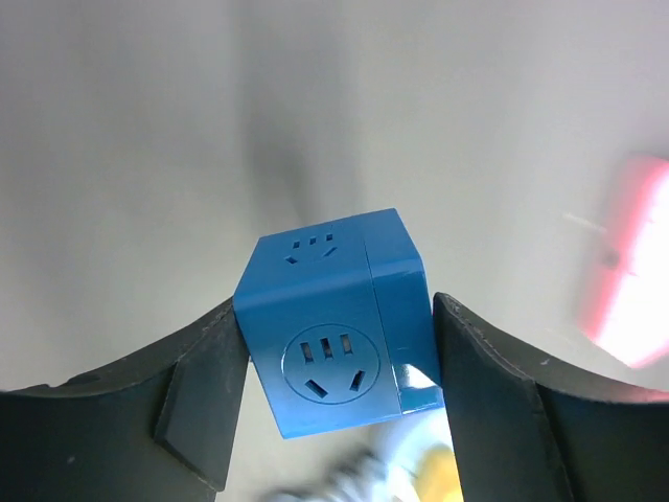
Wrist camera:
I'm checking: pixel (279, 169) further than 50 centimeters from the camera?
no
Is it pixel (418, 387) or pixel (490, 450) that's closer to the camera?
pixel (490, 450)
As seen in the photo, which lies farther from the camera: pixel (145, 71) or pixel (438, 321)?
pixel (145, 71)
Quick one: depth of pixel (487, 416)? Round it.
9 centimeters
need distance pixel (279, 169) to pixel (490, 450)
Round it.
16 centimeters
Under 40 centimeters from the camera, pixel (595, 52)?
yes
